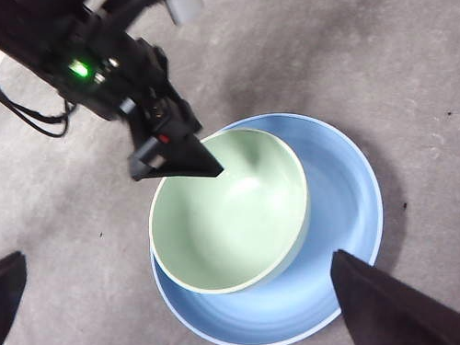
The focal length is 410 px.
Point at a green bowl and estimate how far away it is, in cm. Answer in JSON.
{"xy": [227, 232], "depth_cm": 36.7}
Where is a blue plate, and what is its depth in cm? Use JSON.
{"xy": [272, 315], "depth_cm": 31.6}
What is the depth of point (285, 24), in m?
0.454
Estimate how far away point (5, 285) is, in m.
0.110
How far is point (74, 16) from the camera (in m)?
0.247
